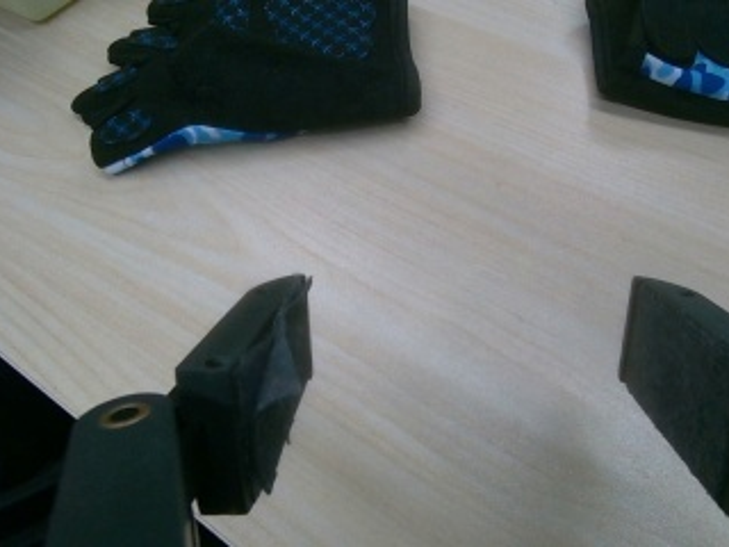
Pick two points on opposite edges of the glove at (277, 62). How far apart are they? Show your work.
Real size ≈ 12.1 cm
Edges: (74, 102), (405, 38)
Size in pixels = sqrt((405 - 74)^2 + (102 - 38)^2) = 337 px
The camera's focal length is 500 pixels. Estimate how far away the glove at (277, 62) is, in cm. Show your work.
Depth = focal length * real size / size in pixels = 500 * 12.1 / 337 = 18.0 cm
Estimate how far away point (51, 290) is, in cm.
15.2
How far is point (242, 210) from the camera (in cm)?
16.3
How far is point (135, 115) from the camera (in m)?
0.168
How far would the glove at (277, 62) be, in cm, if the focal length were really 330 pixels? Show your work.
Depth = focal length * real size / size in pixels = 330 * 12.1 / 337 = 11.8 cm
